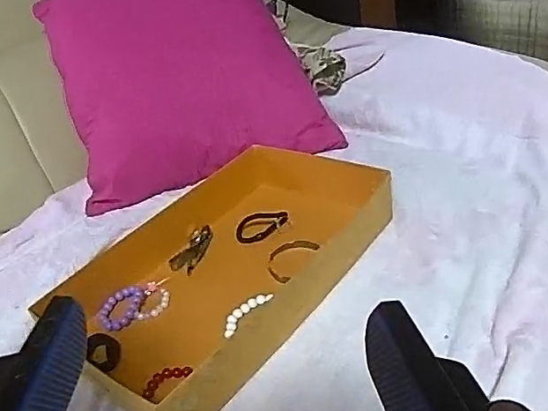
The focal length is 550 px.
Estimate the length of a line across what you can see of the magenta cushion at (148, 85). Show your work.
Physical span ≈ 35.8 cm
Edge pixels: (68, 107), (289, 47)
Apparent span = √((289 − 68)² + (107 − 47)²) = 229 px
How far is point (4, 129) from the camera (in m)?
0.782
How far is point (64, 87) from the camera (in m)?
0.796
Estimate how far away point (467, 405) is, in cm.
8.7
